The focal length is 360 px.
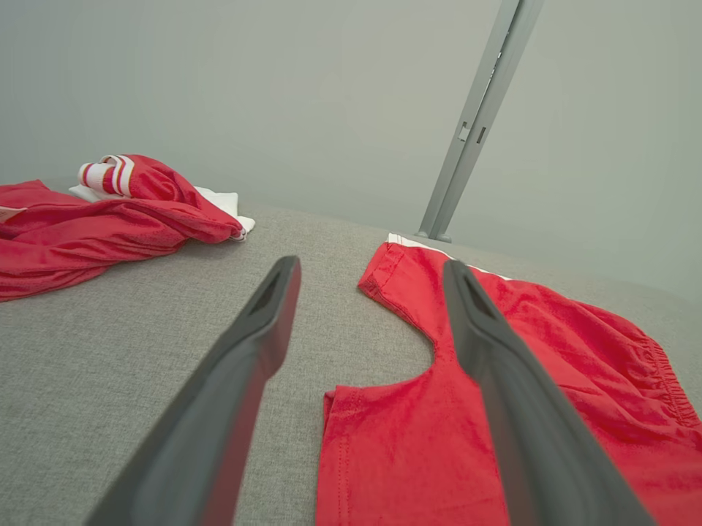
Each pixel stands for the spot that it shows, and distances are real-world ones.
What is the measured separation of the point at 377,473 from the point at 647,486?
7.31 inches

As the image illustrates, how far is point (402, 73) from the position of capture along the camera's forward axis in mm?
627

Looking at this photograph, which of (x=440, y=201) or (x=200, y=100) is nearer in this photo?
(x=200, y=100)

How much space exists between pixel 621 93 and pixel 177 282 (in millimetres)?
849

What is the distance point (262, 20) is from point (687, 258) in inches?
45.21

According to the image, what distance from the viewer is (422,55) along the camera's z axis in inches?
24.08

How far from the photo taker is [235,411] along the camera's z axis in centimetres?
6.7

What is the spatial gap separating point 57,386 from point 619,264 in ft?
3.609

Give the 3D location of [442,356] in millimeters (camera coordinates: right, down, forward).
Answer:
(70, 72, 276)

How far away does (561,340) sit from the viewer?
331mm

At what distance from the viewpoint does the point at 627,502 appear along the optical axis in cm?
4.8

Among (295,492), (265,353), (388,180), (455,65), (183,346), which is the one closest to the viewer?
(265,353)

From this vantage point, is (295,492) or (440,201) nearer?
(295,492)

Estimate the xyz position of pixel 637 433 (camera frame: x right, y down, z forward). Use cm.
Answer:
(21.4, 12.8, 25.8)

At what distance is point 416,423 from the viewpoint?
9.13 inches

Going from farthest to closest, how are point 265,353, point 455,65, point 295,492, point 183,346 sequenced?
1. point 455,65
2. point 183,346
3. point 295,492
4. point 265,353

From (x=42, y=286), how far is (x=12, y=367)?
6.4 centimetres

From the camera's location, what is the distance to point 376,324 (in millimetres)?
307

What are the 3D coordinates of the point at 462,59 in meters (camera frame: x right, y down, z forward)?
(0.200, -0.366, 0.619)

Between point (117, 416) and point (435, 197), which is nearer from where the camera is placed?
point (117, 416)

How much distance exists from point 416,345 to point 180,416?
25.3cm

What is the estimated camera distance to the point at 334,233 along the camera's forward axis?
43.8cm

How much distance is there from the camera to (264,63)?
1.986 ft
